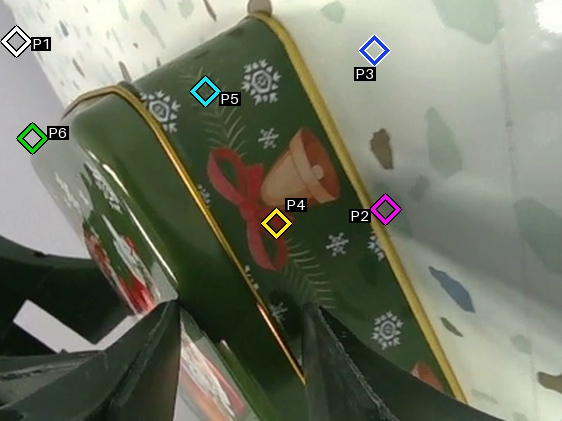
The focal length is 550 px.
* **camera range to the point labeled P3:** 12.2 cm
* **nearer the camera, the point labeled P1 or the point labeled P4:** the point labeled P4
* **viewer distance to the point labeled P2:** 15.5 cm
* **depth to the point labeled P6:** 65.6 cm
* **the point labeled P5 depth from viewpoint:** 13.5 cm
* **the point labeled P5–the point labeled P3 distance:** 4.1 cm
